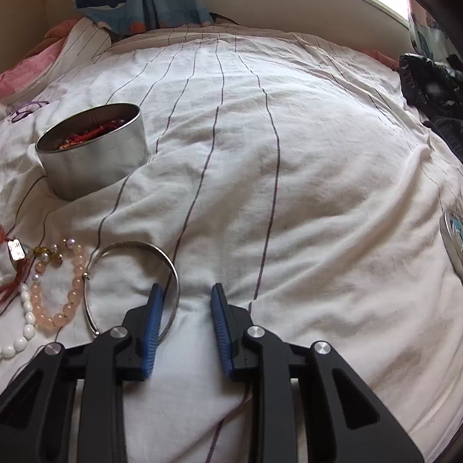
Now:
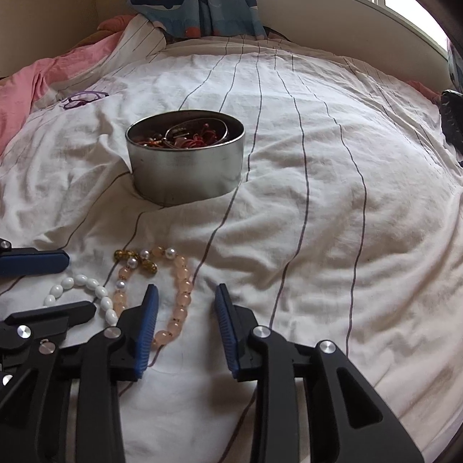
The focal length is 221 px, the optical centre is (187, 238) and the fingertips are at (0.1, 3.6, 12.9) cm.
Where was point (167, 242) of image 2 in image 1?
[69, 234]
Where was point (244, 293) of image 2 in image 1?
[130, 276]
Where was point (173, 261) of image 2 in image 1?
[73, 250]
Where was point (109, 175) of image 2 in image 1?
[25, 182]
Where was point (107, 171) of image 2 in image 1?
[23, 179]
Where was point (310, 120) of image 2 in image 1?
[234, 94]
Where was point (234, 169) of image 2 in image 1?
[133, 154]
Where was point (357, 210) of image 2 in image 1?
[268, 175]
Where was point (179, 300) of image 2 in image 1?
[74, 284]
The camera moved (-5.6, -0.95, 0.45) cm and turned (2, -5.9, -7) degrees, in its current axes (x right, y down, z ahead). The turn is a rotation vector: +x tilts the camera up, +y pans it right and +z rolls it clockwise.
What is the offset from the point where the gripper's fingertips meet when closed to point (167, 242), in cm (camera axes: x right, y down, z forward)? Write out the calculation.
In image 1: (69, 234)
Lens distortion: too large to triangulate
Depth ≈ 14.4 cm
Right of the camera = (x - centre x) · depth / focal length = (167 - 187) · 14.4 / 221 = -1.3 cm
Down from the camera = (y - centre y) · depth / focal length = (242 - 238) · 14.4 / 221 = 0.3 cm
From the fingertips = (right, down, depth) - fingertips = (-1.3, 0.3, 14.4) - (0.1, 3.6, 12.9) = (-1.4, -3.3, 1.5) cm
If I closed now, would that point be between the fingertips? no
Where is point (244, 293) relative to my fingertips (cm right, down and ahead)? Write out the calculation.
In image 1: (130, 276)
Lens distortion: small
Corrected for the turn = (130, 276) rotated by (-2, 5.9, 7) degrees = (149, 277)
Parallax in x = 149 - 244 = -95 px
Pixels from centre = 149 - 187 = -38 px
Depth = (focal length · move right - pixels from centre · move ahead) / parallax = (221 · (-5.6) - (-38) · 0.45) / (-95) = (-1237.6 - (-17.1)) / (-95) = -1220.5 / (-95) = 12.8 cm
Right of the camera ≈ 3.5 cm
Down from the camera ≈ 3.4 cm
From the fingertips = (right, down, depth) - fingertips = (3.5, 3.4, 12.8) - (0.1, 3.6, 12.9) = (3.4, -0.2, -0.1) cm
If I closed now, would that point be between the fingertips? maybe
